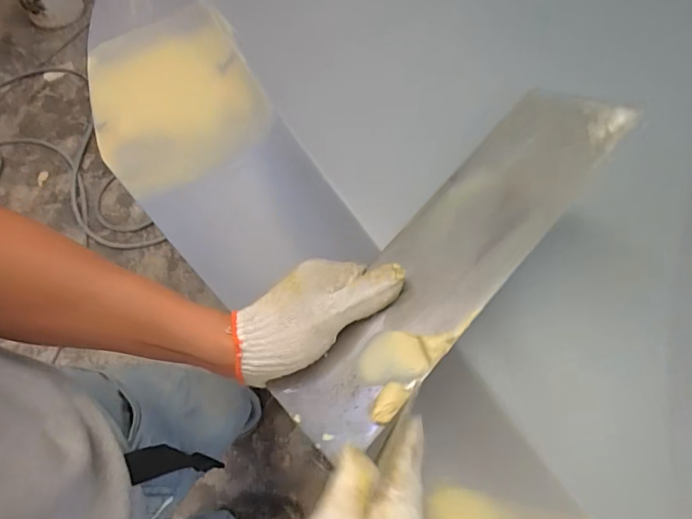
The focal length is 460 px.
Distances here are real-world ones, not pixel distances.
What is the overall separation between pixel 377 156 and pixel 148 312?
1.200m

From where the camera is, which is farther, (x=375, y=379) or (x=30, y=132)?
(x=30, y=132)

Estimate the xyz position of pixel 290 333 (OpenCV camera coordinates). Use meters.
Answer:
(-0.039, 0.051, 0.319)

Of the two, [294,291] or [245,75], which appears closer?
[294,291]

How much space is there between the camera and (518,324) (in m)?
0.461

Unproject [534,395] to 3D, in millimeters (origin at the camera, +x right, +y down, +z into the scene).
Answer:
(190, 136, 463)

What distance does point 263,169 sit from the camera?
0.528m

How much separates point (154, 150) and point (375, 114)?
2.970ft

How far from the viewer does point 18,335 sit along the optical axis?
0.337 meters

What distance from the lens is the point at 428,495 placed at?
0.416 m

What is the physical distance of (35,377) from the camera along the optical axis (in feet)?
1.219

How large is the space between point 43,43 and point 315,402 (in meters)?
2.164

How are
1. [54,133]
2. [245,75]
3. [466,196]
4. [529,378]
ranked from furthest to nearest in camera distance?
[54,133] → [245,75] → [529,378] → [466,196]

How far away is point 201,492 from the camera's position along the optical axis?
1233 mm

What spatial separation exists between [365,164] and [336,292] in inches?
47.23

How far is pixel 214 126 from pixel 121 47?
249 mm

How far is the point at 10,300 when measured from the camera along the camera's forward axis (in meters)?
0.321

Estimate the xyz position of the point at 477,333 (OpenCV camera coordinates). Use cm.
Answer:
(13.5, 7.6, 47.4)

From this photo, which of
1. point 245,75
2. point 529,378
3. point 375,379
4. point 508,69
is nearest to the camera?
point 375,379

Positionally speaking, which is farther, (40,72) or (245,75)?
(40,72)

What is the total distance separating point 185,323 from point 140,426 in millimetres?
316

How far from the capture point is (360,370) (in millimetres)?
322

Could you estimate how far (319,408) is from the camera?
31.8 cm
